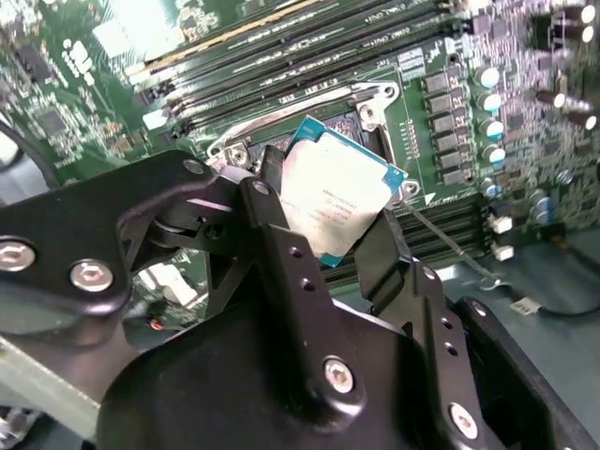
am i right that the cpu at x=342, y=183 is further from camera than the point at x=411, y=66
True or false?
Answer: False.
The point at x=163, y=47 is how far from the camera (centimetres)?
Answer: Approx. 17.3 centimetres.
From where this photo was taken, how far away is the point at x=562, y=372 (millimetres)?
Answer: Approx. 166 millimetres.
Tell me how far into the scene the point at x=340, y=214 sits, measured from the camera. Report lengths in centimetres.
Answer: Approx. 15.3 centimetres.
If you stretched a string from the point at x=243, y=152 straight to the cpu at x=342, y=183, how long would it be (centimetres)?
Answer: Approx. 7.0 centimetres.
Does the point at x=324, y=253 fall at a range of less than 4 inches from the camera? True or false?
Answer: False.
